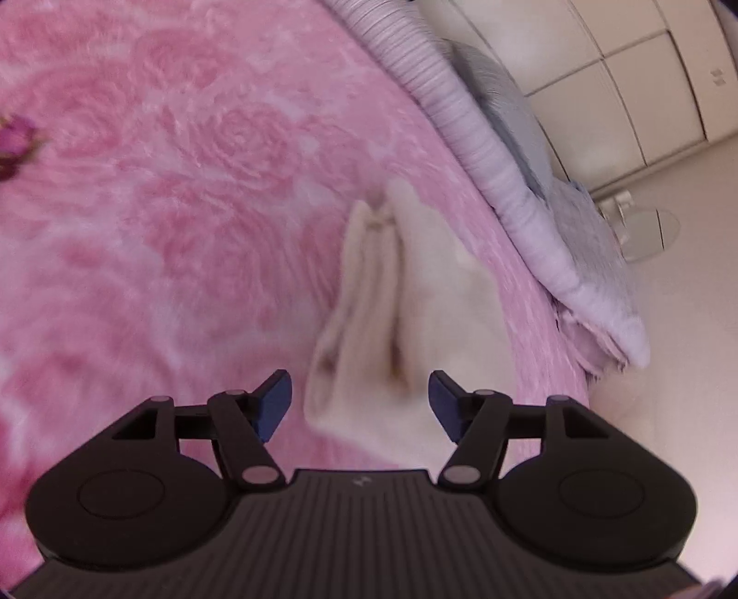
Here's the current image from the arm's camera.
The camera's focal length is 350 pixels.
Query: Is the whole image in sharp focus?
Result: No, much of the image looks soft and blurry.
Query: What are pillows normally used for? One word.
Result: Sleeping
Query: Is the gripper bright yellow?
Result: No, it's black.
Query: Give the depth of the spot near (461, 106) relative to the camera.
Result: around 62.3 centimetres
Query: Not the pixel distance, the real one: how far is the spot near (461, 106) from the grey pillow near (512, 106)?
Result: around 17.3 centimetres
Query: How far into the scene is the pink rose-patterned bedspread near (162, 208), counting from the camera?
Result: around 18.0 centimetres
